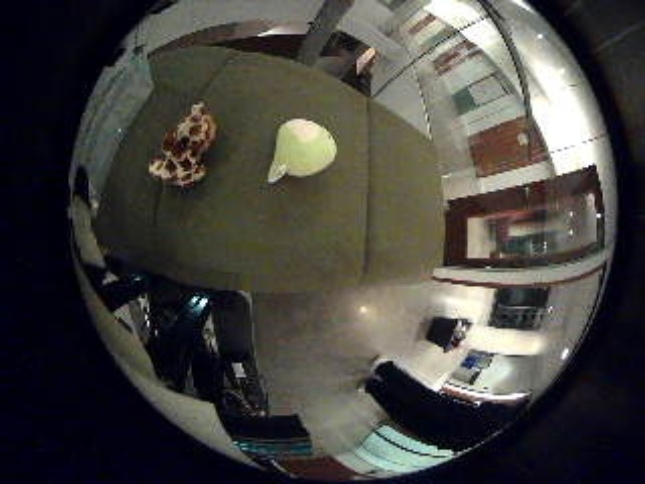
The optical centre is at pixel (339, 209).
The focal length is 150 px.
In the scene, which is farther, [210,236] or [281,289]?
[281,289]

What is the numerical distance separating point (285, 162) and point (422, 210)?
0.587 metres

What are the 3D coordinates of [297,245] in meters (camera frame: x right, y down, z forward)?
(-0.103, 0.094, 0.339)

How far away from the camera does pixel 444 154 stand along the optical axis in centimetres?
190.6

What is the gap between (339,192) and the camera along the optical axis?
0.419 m

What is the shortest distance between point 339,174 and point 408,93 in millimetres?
3344

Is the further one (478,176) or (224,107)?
(478,176)

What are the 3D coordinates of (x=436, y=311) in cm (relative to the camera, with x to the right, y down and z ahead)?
(112.9, 127.0, 135.2)

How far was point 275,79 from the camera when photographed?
1.214 feet

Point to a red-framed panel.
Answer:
(529,222)

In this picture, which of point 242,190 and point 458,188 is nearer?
point 242,190

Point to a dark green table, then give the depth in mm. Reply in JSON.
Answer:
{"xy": [303, 222], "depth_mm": 354}

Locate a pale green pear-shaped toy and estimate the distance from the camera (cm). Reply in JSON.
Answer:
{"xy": [303, 148], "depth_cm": 25.4}

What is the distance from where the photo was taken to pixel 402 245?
0.517 metres

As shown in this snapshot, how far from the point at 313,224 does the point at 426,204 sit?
0.539 metres

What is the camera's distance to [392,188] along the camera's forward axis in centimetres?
53.4

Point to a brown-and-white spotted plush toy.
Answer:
[186, 146]

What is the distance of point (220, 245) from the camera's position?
25.5 cm

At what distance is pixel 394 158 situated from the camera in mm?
572

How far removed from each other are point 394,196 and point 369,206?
0.413 feet

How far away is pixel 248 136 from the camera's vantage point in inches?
12.29
